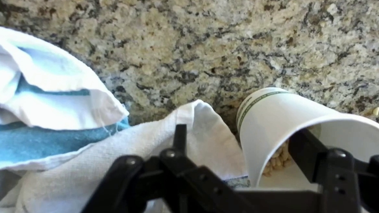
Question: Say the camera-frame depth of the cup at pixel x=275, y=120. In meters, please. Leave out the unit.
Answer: 0.14

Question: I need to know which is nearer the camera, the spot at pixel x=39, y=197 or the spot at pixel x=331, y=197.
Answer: spot at pixel x=331, y=197

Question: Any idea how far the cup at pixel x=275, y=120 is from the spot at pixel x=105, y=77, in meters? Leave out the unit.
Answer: 0.15

